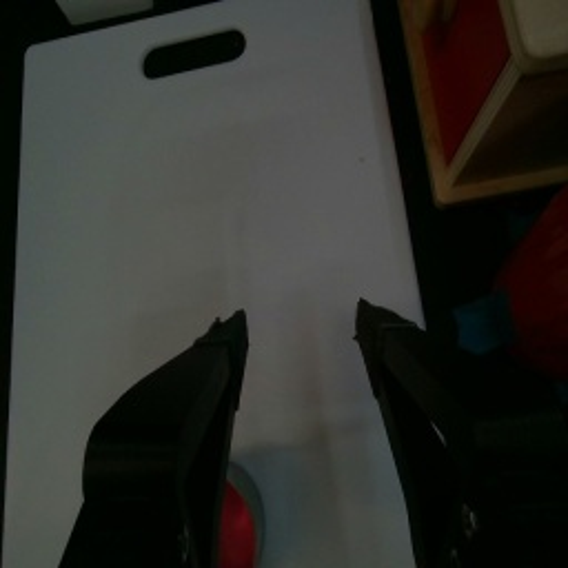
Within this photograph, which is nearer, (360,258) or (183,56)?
(360,258)

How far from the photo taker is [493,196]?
0.710ft

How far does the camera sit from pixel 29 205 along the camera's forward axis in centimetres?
24.8

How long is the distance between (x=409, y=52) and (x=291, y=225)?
0.12 meters

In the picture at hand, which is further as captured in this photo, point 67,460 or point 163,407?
point 67,460

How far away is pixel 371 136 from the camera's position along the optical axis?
23.1cm

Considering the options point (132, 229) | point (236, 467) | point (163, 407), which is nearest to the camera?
point (163, 407)

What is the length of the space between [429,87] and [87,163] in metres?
0.24

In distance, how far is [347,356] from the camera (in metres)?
0.20

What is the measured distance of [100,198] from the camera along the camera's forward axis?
243 mm

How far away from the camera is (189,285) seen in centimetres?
22.4

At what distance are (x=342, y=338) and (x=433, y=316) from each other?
0.06 metres

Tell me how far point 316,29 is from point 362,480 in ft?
0.75

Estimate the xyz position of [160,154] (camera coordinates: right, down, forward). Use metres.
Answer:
(-0.086, -0.069, 0.245)

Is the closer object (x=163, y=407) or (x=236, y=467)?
(x=163, y=407)

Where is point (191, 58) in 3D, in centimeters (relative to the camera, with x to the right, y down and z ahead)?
(-6.8, -12.7, 25.9)

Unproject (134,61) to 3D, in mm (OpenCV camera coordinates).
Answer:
(-113, -128, 264)

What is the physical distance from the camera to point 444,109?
0.21 meters

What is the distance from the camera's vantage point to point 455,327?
204 mm

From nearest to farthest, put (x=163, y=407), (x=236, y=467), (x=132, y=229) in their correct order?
(x=163, y=407)
(x=236, y=467)
(x=132, y=229)

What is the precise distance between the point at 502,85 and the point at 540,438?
0.13m

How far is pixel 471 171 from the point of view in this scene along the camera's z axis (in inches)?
8.04

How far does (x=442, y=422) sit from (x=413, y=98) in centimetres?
20.1
